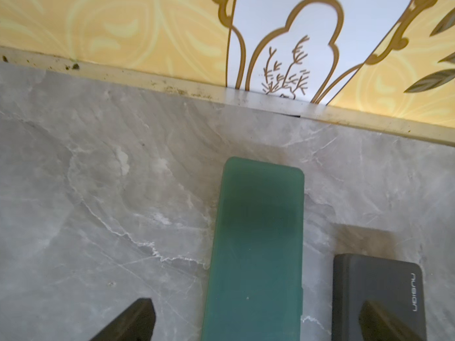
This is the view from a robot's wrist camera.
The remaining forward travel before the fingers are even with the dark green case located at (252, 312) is 38 millimeters.
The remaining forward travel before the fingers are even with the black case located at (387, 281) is 64 millimeters.
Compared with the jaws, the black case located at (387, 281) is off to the right.
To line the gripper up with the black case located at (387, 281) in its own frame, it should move 108 millimeters right and 55 millimeters down.
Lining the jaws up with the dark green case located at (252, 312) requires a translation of 1 millimeter to the left and 55 millimeters down.
